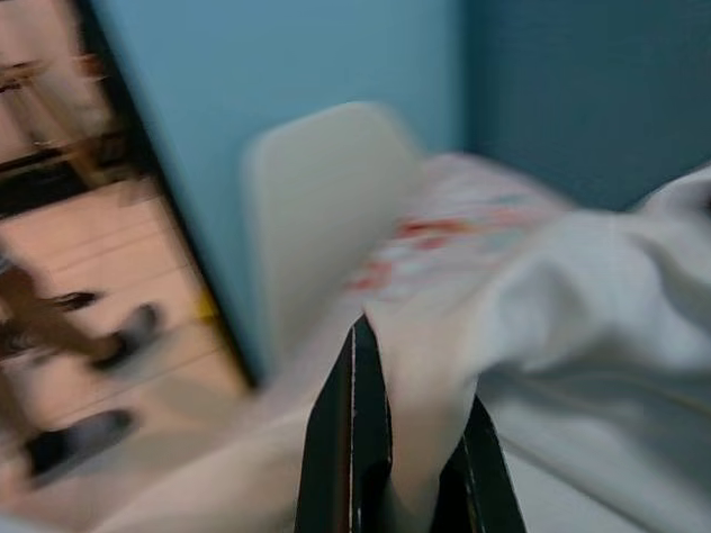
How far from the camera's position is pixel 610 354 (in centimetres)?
9.2

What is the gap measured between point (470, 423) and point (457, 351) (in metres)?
0.011

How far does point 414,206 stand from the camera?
641 mm

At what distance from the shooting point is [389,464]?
0.068m

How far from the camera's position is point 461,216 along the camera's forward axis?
55.9 centimetres

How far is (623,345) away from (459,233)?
45.5 centimetres

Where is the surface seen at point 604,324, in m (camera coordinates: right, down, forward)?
(0.047, 0.011, 0.086)

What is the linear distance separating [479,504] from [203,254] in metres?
0.611

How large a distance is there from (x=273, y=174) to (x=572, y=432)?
0.506 metres

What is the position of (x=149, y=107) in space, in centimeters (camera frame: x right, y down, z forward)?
(-22.9, -17.7, 51.2)

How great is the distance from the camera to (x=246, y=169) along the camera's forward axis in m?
0.587

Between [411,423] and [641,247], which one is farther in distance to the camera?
[641,247]

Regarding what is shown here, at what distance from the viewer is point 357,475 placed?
0.211ft

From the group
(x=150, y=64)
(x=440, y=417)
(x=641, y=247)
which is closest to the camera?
(x=440, y=417)

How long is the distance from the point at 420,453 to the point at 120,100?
1.821 feet

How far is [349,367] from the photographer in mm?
80

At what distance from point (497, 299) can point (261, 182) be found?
0.509 meters

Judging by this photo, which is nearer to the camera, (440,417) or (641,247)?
(440,417)

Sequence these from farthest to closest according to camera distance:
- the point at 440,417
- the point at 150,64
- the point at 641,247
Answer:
the point at 150,64 > the point at 641,247 > the point at 440,417

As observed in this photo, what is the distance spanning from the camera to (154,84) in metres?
0.502

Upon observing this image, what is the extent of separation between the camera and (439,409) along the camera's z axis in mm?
69

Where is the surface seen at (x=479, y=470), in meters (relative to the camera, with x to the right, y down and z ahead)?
(0.018, 0.029, 0.065)
